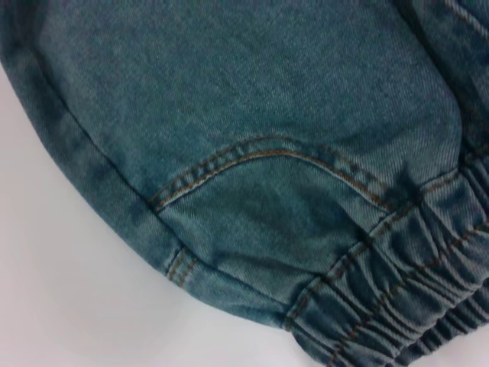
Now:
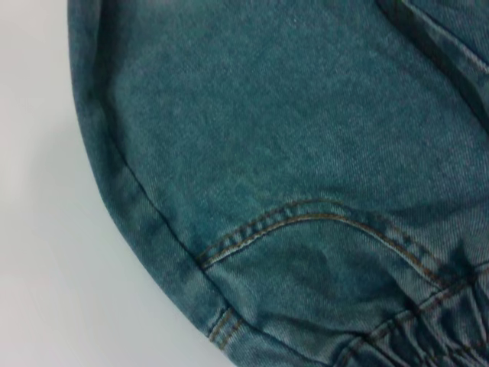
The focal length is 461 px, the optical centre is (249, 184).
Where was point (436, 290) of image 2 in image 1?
[384, 215]
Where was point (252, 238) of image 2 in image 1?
[204, 179]
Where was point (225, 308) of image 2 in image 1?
[179, 248]
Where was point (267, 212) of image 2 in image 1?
[218, 151]
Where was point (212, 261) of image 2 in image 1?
[164, 204]
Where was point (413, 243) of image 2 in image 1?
[360, 170]
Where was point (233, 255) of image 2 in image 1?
[185, 197]
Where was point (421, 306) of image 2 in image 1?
[371, 234]
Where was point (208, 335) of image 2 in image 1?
[166, 274]
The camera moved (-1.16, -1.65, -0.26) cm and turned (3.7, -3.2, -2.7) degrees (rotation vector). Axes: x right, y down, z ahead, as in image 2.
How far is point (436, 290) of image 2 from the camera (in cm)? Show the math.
Same point in image 1: (384, 215)
Lens distortion: small
With the camera's turn undone = (384, 215) rotated by (-3.7, 3.2, 2.7) degrees = (411, 253)
Shift in y = 253 - 290 = -37 px
Pixels from centre = 253 - 184 = 69 px
Depth = (focal length * move down - pixels from centre * move ahead) / shift = (461 * (-1.65) - 69 * (-0.26)) / (-37) = (-760.65 - (-17.94)) / (-37) = -742.71 / (-37) = 20.1 cm
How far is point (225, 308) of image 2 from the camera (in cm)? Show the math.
Same point in image 1: (179, 248)
Lens distortion: small
With the camera's turn undone = (179, 248) rotated by (-3.7, 3.2, 2.7) degrees = (201, 275)
Shift in y = 275 - 308 = -33 px
Pixels from centre = 275 - 184 = 91 px
Depth = (focal length * move down - pixels from centre * move ahead) / shift = (461 * (-1.65) - 91 * (-0.26)) / (-33) = (-760.65 - (-23.66)) / (-33) = -736.99 / (-33) = 22.3 cm
